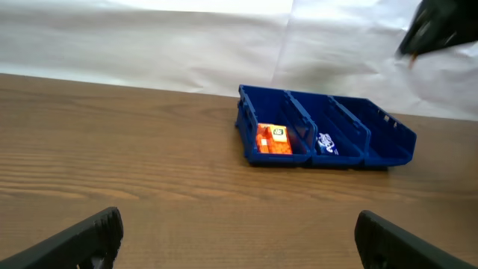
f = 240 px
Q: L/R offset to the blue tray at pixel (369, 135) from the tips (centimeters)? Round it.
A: Should be 20 centimeters to the right.
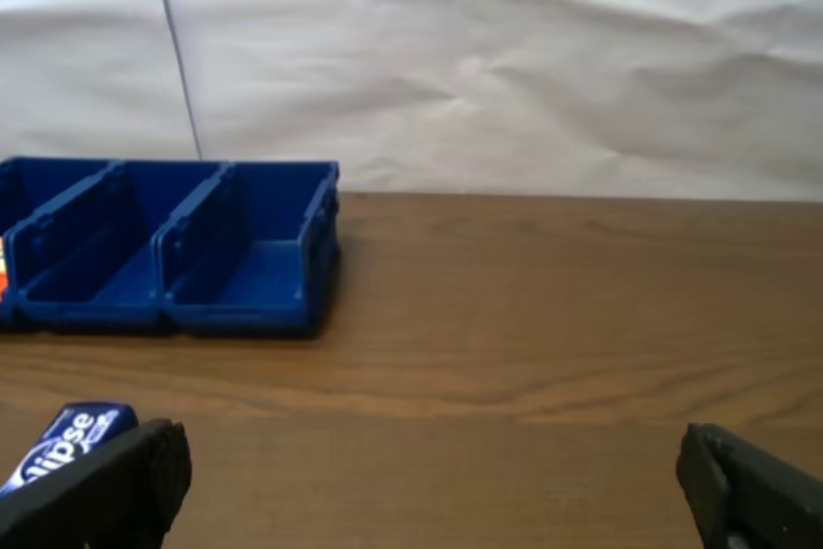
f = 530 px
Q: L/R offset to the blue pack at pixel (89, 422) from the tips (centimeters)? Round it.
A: Should be 19 centimeters to the left.
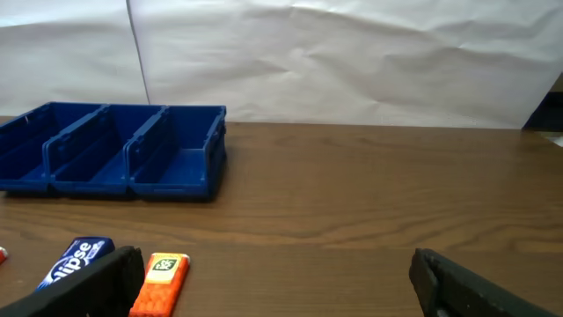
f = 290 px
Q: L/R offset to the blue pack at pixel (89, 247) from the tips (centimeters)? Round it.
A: Should be 19 centimeters to the left.
